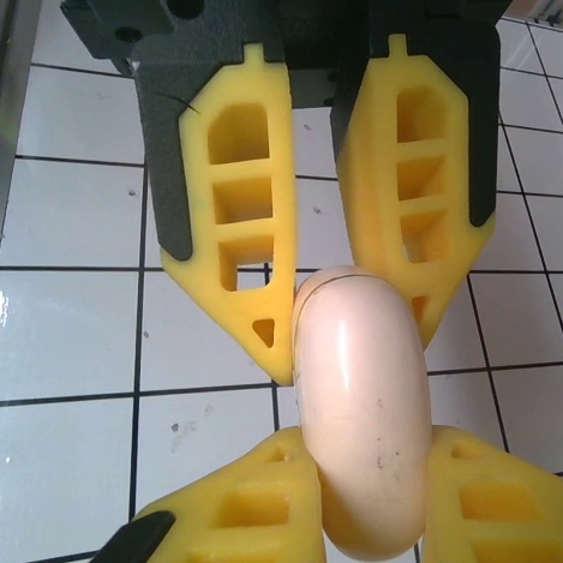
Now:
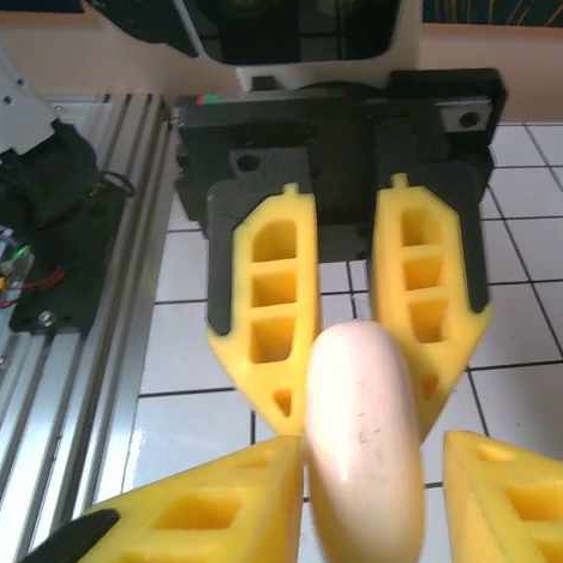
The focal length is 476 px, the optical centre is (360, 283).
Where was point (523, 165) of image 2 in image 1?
hidden
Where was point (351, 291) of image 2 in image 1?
hidden
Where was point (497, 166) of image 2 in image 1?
hidden
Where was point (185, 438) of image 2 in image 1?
[58, 320]
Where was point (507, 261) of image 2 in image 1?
hidden
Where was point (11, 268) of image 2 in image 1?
out of view
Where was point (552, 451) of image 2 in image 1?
[442, 356]
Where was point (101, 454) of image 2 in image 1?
out of view
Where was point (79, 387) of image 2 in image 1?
out of view
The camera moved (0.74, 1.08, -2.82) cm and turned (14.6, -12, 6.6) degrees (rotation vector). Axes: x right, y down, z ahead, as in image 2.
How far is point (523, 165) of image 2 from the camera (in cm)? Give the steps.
Same point in image 1: hidden, so can't triangulate
Depth ≈ 65.9 cm
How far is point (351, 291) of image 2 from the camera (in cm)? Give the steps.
Same point in image 1: hidden, so can't triangulate
Depth ≈ 49.9 cm
